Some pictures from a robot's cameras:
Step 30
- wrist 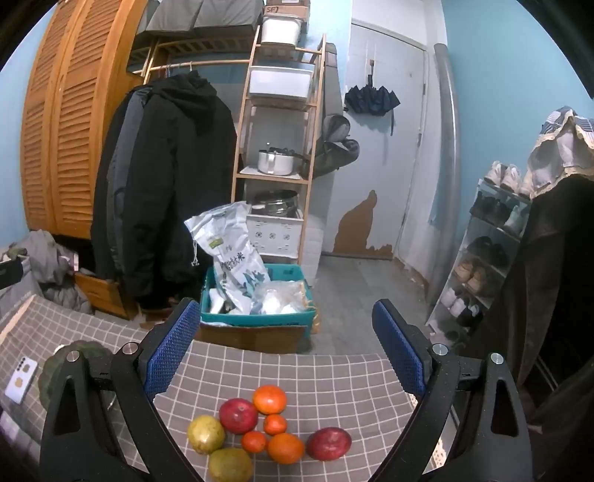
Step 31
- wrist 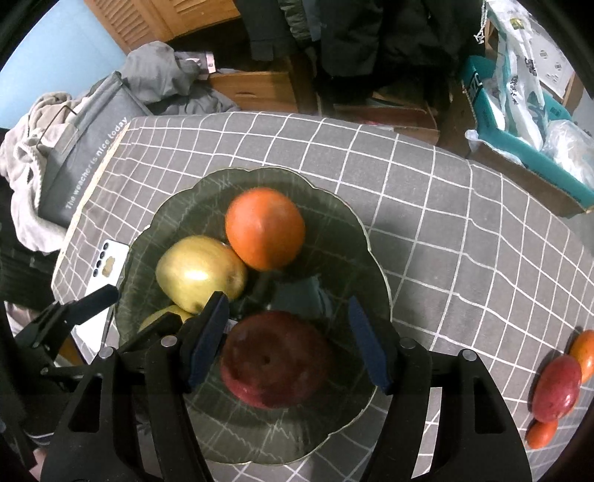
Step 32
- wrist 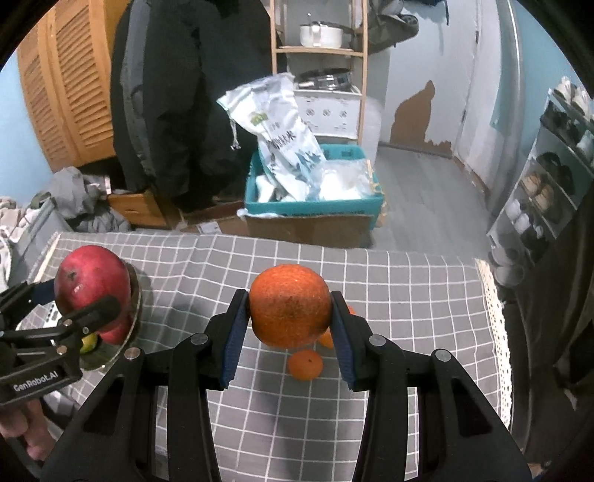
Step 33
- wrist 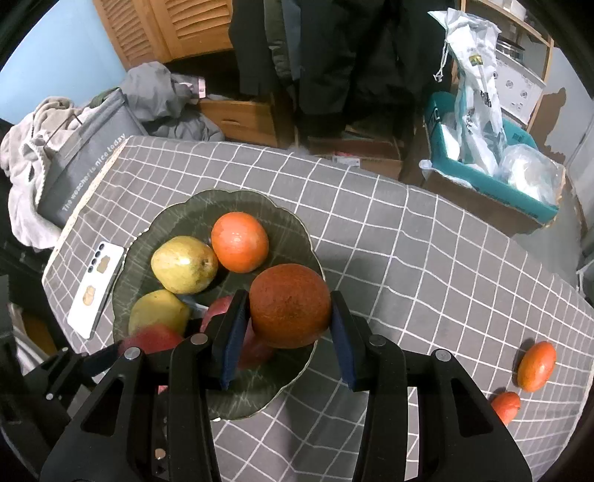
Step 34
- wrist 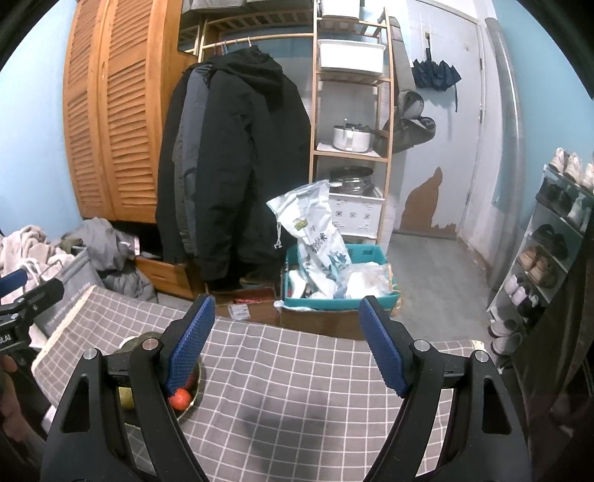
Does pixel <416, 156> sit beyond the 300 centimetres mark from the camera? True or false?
False.
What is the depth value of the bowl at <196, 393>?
31.7 centimetres.
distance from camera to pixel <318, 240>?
70.9 centimetres.
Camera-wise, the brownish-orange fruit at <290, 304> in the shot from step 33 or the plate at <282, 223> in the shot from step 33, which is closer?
The brownish-orange fruit.
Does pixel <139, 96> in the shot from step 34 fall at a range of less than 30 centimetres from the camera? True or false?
False.
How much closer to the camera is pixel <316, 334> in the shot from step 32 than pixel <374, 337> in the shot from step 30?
95.5 centimetres.
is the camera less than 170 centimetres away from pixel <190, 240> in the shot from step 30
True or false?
True.
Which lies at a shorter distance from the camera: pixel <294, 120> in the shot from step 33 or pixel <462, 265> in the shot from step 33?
Pixel <462, 265> in the shot from step 33.
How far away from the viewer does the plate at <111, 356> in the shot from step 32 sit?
27.6 centimetres.
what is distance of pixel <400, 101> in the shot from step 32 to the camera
121.6 centimetres.
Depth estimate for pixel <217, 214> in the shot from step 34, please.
63.8 centimetres.
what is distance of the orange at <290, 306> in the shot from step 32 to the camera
9.6 centimetres.
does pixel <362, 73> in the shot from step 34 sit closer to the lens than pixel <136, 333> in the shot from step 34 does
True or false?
False.
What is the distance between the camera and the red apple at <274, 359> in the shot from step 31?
11.6 centimetres.
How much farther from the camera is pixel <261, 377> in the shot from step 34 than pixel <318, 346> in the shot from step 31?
27.0 centimetres.
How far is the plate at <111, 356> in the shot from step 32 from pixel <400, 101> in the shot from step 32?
184.5 centimetres.
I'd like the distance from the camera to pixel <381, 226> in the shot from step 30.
181.1 centimetres.
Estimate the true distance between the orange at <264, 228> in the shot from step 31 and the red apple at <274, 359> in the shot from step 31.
8.5 centimetres.
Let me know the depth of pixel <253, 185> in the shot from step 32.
62.7 centimetres.
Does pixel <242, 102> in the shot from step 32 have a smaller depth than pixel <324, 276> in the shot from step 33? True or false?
False.
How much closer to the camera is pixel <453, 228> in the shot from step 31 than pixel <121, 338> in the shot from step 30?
26.6 centimetres.
